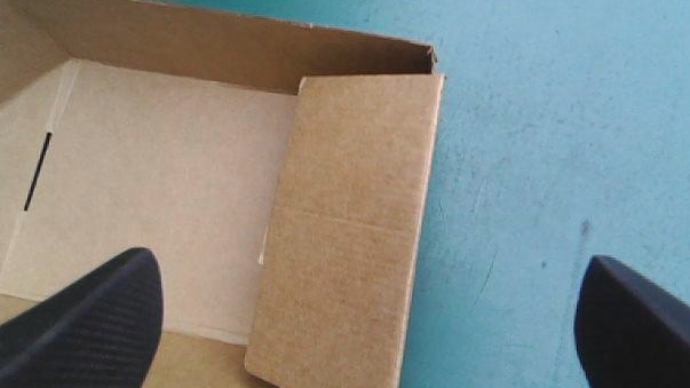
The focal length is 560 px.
Query: Give the lateral move that would center the gripper on the box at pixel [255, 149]. (in centimetres) Return JSON. Count right as positive.
Result: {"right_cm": -8.1}
Query: Forward gap along the tool axis between gripper tips and the box? (in centimetres) Return JSON.
Result: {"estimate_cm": 27.8}
